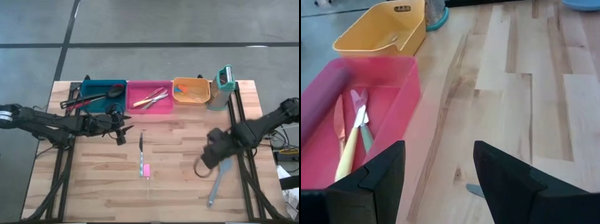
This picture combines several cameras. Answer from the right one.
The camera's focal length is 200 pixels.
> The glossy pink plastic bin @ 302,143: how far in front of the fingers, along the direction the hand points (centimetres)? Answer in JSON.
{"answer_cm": 21.1}
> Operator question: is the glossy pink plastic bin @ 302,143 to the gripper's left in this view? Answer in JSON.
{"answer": true}
